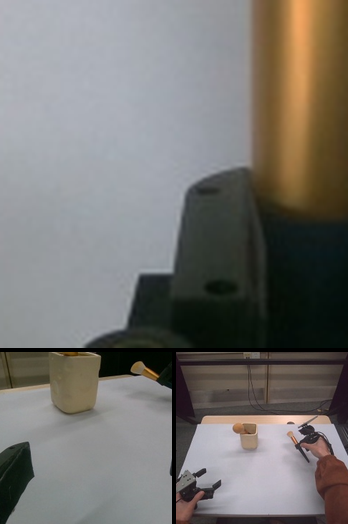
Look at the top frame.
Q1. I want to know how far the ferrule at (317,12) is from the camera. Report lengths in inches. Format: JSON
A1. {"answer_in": 2.9}

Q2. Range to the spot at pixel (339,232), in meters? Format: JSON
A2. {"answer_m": 0.081}

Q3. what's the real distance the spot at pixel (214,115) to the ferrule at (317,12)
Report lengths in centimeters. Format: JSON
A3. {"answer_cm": 8.7}

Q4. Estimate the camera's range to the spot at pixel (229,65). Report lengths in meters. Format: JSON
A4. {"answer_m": 0.163}

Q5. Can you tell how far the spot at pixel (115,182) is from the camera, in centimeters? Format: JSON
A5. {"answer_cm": 16.3}

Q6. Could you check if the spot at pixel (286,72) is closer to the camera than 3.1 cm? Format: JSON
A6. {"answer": false}

